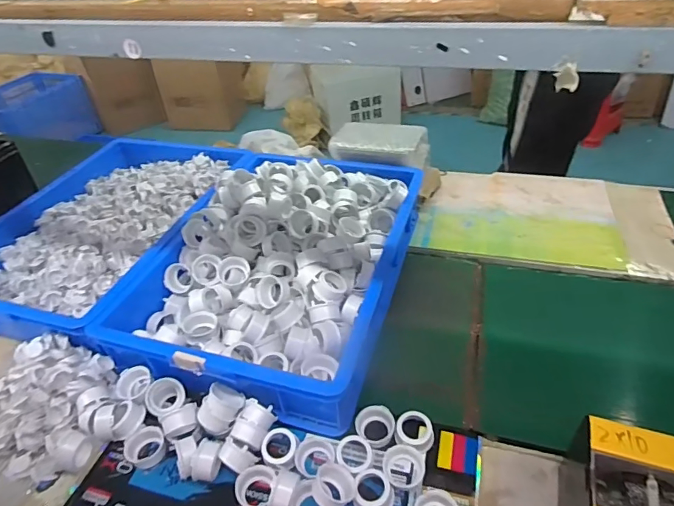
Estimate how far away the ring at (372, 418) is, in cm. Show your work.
Edges: (375, 405), (375, 448)
Actual span ≈ 6.2 cm
Span in pixels = 448 − 405 = 43 px
Focal length ≈ 460 px
Distance from the camera = focal length × actual span ÷ span in pixels = 460 × 6.2 ÷ 43 = 66.3 cm
